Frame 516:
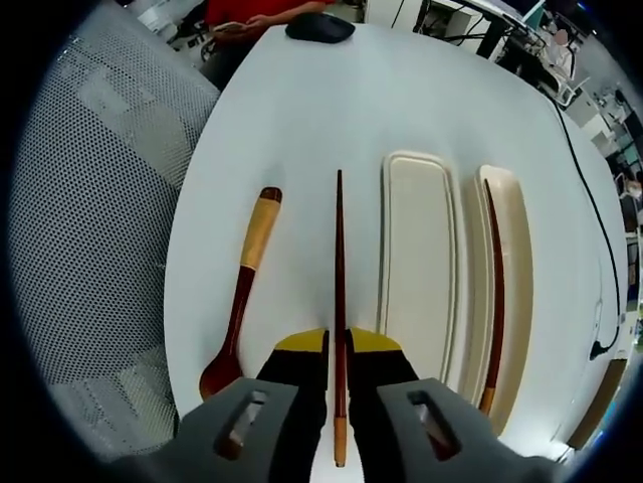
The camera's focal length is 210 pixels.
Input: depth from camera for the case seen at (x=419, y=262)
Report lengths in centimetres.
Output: ~13.2 cm
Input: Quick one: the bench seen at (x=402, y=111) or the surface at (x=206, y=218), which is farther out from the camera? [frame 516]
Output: the bench seen at (x=402, y=111)
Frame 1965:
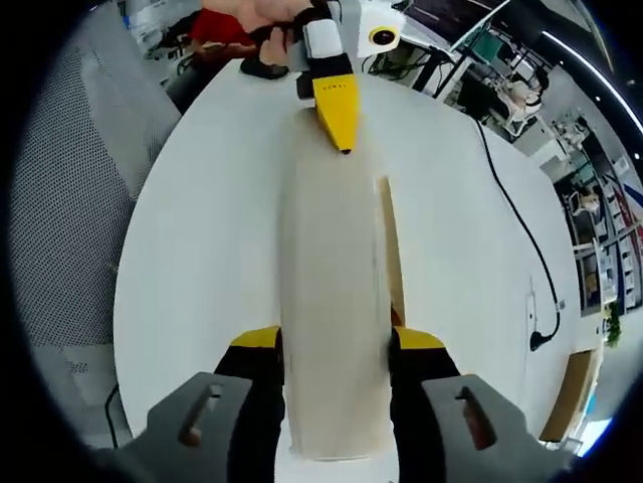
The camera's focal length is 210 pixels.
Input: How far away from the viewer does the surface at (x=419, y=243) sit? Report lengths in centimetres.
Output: ~21.9 cm
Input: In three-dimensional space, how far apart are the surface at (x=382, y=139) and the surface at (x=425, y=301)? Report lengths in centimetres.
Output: ~21.6 cm
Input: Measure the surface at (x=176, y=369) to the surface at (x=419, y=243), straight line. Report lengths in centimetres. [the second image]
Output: ~27.6 cm
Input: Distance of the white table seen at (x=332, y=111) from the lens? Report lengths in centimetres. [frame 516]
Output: ~16.3 cm
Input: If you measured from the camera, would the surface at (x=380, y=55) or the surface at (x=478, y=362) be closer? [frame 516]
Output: the surface at (x=478, y=362)
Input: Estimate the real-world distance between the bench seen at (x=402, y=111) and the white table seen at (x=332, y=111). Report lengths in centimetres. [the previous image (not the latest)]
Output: ~6.5 cm
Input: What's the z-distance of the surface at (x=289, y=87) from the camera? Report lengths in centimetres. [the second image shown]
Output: ~28.0 cm
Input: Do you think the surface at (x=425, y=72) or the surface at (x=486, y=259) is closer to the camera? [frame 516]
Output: the surface at (x=486, y=259)
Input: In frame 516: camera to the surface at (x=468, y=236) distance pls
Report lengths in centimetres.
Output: ~13.5 cm
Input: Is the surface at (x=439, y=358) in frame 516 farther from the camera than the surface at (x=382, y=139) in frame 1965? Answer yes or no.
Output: no
